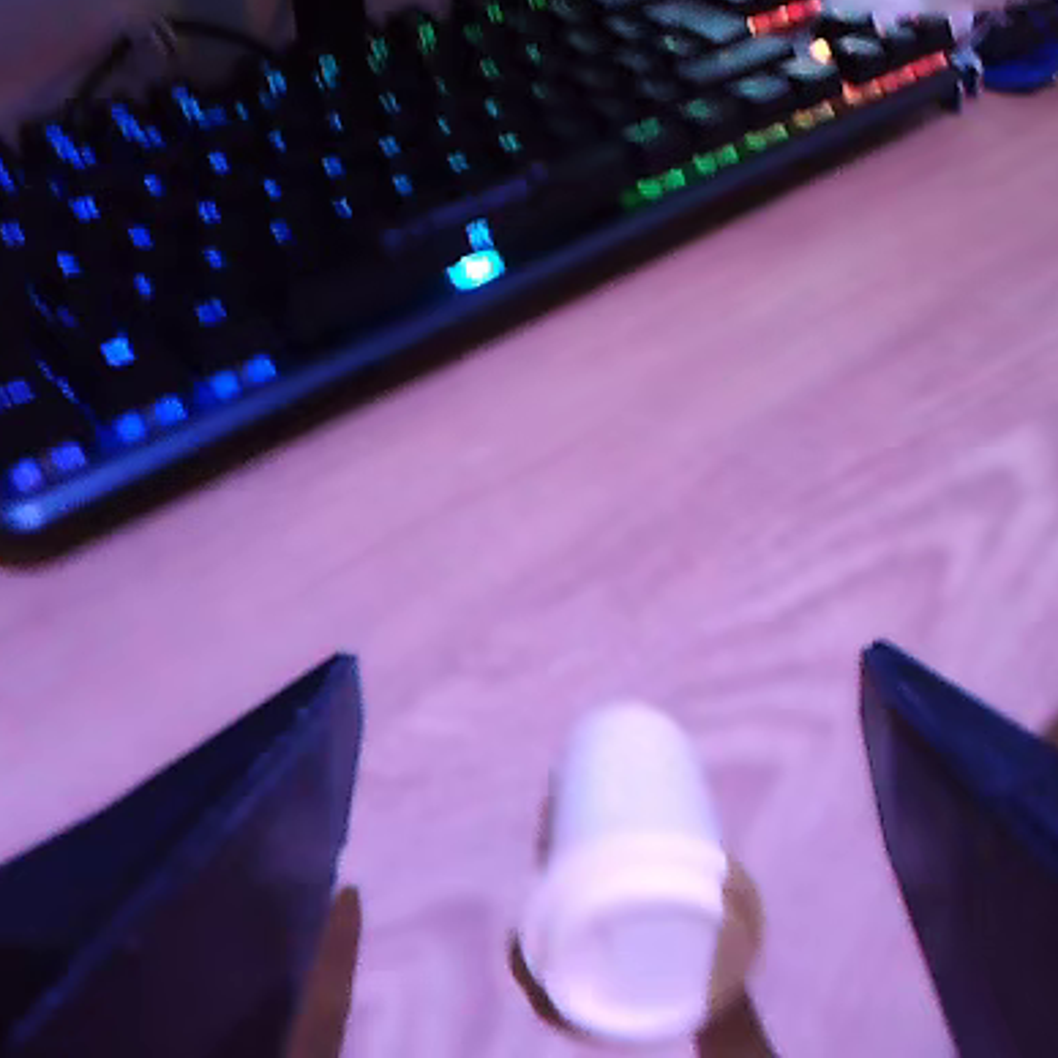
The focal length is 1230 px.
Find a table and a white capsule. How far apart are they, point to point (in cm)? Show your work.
Table: pixel (983, 432), depth ~ 31.0 cm
White capsule: pixel (628, 865), depth ~ 17.7 cm
Gap in the image plane ~ 11.4 cm
Depth gap = 31.0 - 17.7 = 13.3 cm
Distance = sqrt(gap in the image plane**2 + depth gap**2) = sqrt(11.4**2 + 13.3**2) = 17.5 cm
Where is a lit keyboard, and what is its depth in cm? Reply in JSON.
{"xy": [410, 186], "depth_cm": 33.2}
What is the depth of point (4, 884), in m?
0.08
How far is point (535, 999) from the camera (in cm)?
19.7
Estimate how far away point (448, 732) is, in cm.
23.9
